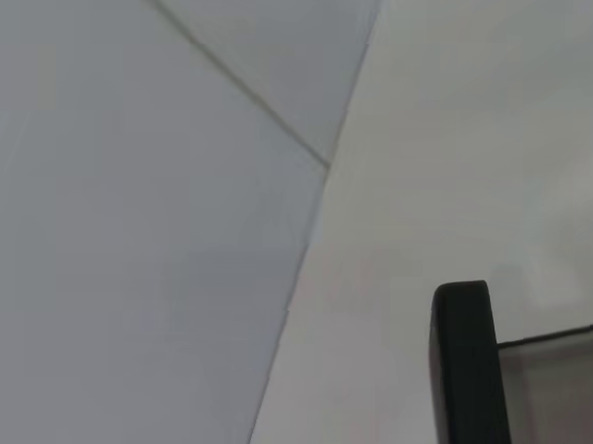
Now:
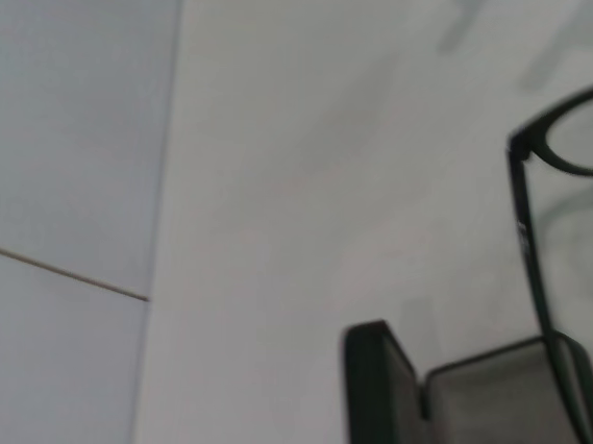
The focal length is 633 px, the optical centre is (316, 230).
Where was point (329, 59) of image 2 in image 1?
out of view
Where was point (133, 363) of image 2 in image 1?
[314, 219]
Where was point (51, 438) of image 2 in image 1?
[253, 257]
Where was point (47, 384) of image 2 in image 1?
[258, 212]
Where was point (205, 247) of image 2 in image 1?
[404, 136]
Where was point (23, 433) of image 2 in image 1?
[237, 245]
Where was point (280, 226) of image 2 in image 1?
[496, 133]
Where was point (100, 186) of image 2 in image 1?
[318, 55]
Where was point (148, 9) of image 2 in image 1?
out of view
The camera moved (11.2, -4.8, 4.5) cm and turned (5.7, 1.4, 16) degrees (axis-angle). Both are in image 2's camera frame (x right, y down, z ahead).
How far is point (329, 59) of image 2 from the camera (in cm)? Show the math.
Match in image 1: out of view, so can't triangulate
Depth by eye ~ 40.4 cm
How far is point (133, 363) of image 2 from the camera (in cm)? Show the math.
Match in image 1: (314, 219)
Lens distortion: small
With the camera's turn undone = (314, 219) rotated by (-5.7, -1.4, -16) degrees = (304, 284)
Disparity in x = 304 - 133 = 171 px
Pixels from centre = 304 - 316 = -12 px
Depth = (focal length * move right - pixels from centre * move ahead) / disparity = (633 * 11.2 - (-12) * 4.5) / 171 = (7089.6 - (-54)) / 171 = 7143.6 / 171 = 41.8 cm
